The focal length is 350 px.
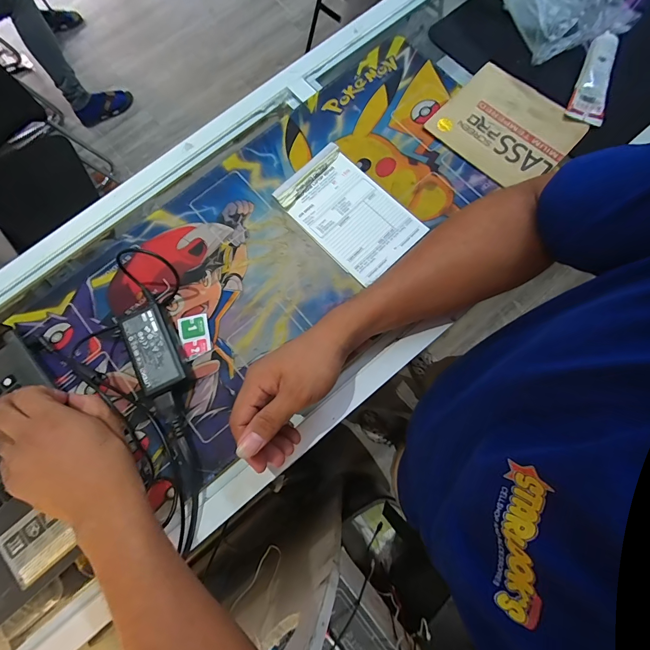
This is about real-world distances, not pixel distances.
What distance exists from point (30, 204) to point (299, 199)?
1.358m

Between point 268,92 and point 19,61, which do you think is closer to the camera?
point 268,92

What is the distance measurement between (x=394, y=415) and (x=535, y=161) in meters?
1.105

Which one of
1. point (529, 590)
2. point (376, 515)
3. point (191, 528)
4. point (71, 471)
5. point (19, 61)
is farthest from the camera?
point (19, 61)

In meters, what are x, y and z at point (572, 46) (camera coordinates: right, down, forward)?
(0.327, -0.368, 0.457)

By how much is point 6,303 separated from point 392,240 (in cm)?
48.4

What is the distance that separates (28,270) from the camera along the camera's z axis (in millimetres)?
437

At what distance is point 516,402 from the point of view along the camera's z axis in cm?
27.0

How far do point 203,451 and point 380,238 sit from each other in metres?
0.311

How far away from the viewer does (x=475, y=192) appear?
425mm

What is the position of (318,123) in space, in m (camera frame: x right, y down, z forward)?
(-0.009, -0.265, 0.456)

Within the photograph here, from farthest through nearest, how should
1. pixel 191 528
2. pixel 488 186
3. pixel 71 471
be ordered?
1. pixel 488 186
2. pixel 191 528
3. pixel 71 471

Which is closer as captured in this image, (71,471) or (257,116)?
(71,471)

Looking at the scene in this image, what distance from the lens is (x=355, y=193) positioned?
42.7cm

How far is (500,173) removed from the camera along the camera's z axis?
0.434 meters

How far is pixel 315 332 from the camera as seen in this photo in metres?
0.329

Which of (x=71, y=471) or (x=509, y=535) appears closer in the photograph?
(x=509, y=535)

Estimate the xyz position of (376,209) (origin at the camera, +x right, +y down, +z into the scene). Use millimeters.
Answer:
(62, -141, 422)

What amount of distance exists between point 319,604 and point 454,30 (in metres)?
0.840

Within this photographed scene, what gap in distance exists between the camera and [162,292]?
16.16 inches

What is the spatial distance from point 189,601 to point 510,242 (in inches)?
16.16

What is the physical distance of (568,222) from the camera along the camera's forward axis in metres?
0.301

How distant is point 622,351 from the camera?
0.202 m
